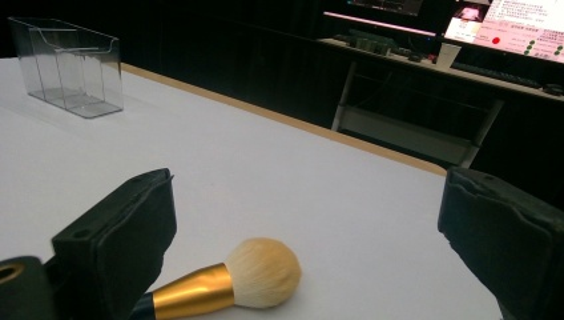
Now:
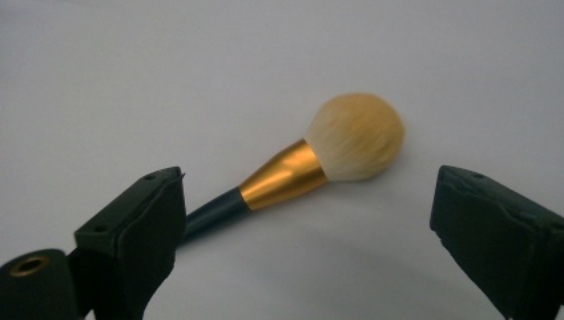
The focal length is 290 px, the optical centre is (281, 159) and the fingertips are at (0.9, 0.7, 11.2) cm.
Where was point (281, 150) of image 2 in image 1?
[202, 267]
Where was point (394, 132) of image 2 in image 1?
[293, 269]
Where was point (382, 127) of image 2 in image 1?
[285, 263]
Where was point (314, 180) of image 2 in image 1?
[223, 299]
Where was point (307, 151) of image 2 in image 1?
[225, 272]
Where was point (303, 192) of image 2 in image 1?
[210, 310]
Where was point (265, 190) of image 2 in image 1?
[177, 299]
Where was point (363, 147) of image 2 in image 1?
[269, 274]
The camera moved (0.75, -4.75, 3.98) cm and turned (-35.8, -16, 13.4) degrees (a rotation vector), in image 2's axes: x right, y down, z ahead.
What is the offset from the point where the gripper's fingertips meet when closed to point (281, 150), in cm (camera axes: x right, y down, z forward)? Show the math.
Match in image 1: (202, 267)
Lens distortion: small
Without the rotation = (202, 267) rotated by (35.8, 16, -13.4) degrees = (292, 84)
Shift in y = 84 - 150 = -66 px
Pixels from centre = 84 - 159 = -75 px
Depth = (focal length × move down - pixels from centre × move ahead) / shift = (290 × (-4.75) - (-75) × 3.98) / (-66) = (-1377.5 - (-298.5)) / (-66) = -1079 / (-66) = 16.3 cm
Right of the camera = (x - centre x) × depth / focal length = (281 - 281) × 16.3 / 290 = 0.0 cm
Down from the camera = (y - centre y) × depth / focal length = (150 - 159) × 16.3 / 290 = -0.5 cm
From the fingertips = (right, down, depth) - fingertips = (0.0, -0.5, 16.3) - (0.9, 0.7, 11.2) = (-0.9, -1.2, 5.1) cm
Is that point where the fingertips would close? no
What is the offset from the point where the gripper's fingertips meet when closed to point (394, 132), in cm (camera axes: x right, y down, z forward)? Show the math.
Match in image 1: (293, 269)
Lens distortion: small
Without the rotation = (293, 269) rotated by (35.8, 16, -13.4) degrees = (382, 66)
Shift in y = 66 - 132 = -66 px
Pixels from centre = 66 - 159 = -93 px
Depth = (focal length × move down - pixels from centre × move ahead) / shift = (290 × (-4.75) - (-93) × 3.98) / (-66) = (-1377.5 - (-370.14)) / (-66) = -1007.36 / (-66) = 15.3 cm
Right of the camera = (x - centre x) × depth / focal length = (394 - 281) × 15.3 / 290 = 6.0 cm
Down from the camera = (y - centre y) × depth / focal length = (132 - 159) × 15.3 / 290 = -1.4 cm
From the fingertips = (right, down, depth) - fingertips = (6.0, -1.4, 15.3) - (0.9, 0.7, 11.2) = (5.1, -2.1, 4.1) cm
Is that point where the fingertips would close? no
